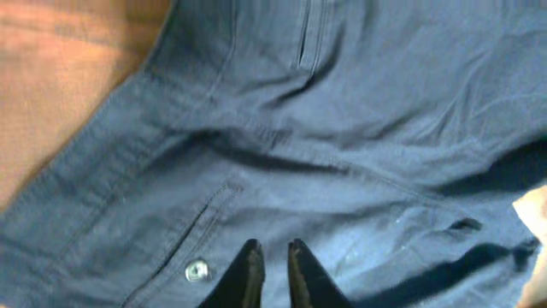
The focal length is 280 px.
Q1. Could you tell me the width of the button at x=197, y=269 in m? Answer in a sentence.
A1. The breadth of the button at x=197, y=269 is about 0.019 m.

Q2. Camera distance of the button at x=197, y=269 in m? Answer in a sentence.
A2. The distance from the camera to the button at x=197, y=269 is 0.222 m.

